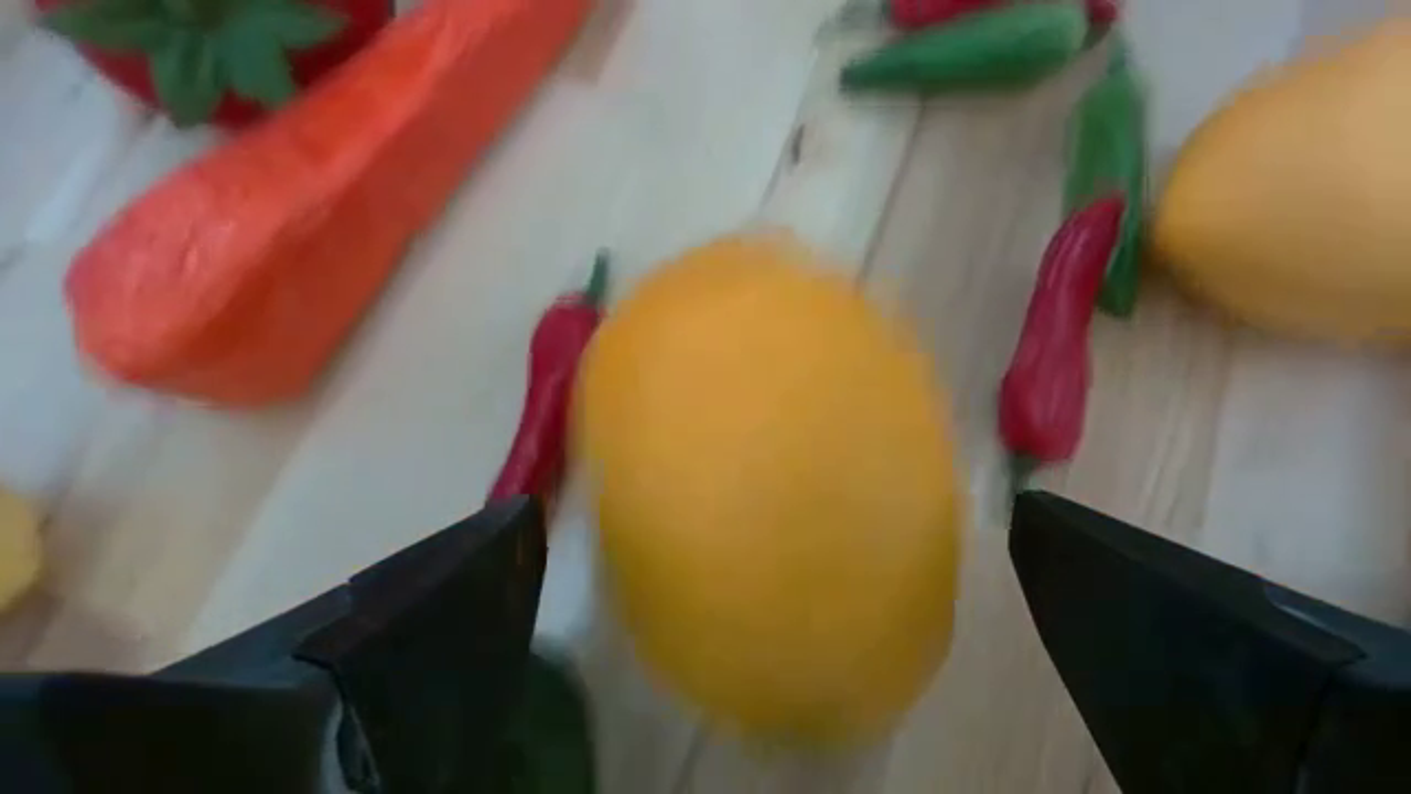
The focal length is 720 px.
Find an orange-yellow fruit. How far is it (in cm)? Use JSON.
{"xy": [766, 448], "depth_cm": 9.5}
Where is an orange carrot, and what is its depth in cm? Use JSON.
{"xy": [232, 272], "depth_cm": 12.3}
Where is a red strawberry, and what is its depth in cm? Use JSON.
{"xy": [212, 58], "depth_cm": 13.3}
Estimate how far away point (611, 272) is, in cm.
15.6
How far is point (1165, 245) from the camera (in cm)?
13.4
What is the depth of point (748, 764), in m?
0.126
